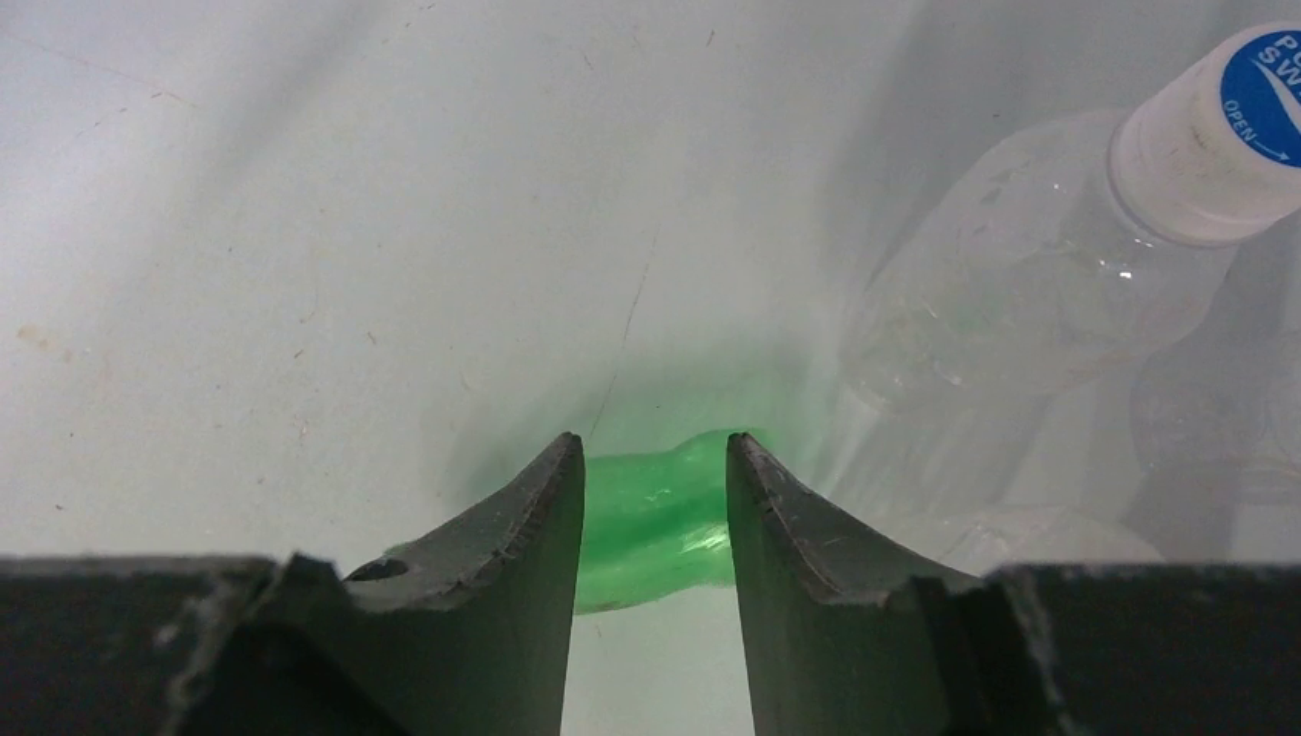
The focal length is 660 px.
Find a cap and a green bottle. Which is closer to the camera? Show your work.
Cap: at (1208, 138), depth ≈ 10.6 cm
Green bottle: at (657, 548), depth ≈ 29.4 cm
Depths: 10.6 < 29.4
Answer: cap
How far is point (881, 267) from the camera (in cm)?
32.1
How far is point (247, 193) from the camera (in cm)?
34.4
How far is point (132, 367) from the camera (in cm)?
32.6
